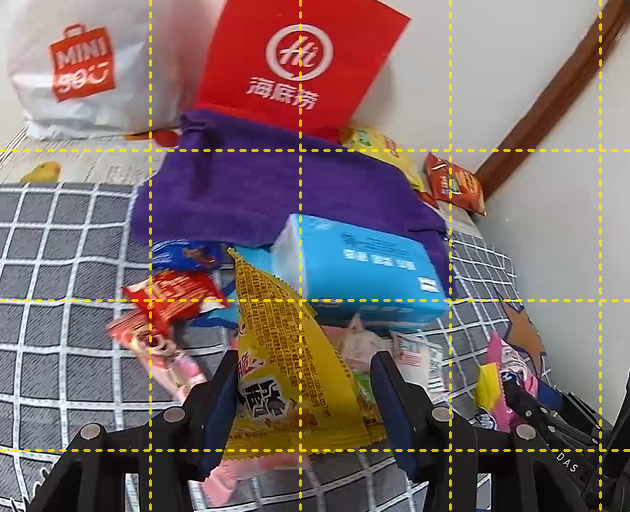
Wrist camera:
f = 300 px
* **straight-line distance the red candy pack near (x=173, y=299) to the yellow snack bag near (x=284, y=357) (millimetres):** 123
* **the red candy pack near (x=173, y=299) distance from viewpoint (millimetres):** 190
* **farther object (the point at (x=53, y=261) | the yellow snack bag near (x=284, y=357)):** point at (x=53, y=261)
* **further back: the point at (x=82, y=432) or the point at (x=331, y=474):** point at (x=331, y=474)
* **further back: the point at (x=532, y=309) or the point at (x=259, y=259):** point at (x=532, y=309)
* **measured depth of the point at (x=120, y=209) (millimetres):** 232
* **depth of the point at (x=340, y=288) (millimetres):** 218
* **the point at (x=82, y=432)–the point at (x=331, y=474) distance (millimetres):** 174
